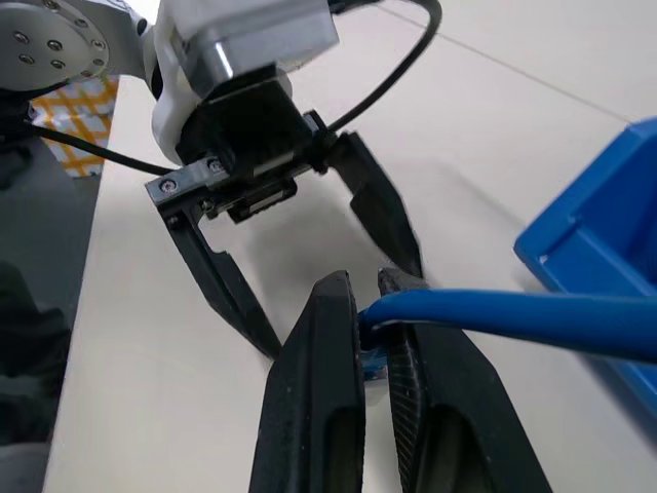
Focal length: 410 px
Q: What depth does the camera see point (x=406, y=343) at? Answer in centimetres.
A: About 6.9 cm.
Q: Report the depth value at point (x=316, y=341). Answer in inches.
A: It's roughly 2.6 in from the lens.
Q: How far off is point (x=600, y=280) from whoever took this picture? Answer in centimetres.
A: 15.0 cm or so.
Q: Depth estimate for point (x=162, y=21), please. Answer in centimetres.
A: Depth: 10.9 cm.
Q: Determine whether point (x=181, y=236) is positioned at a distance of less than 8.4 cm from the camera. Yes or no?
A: No
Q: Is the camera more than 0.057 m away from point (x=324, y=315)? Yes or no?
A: Yes
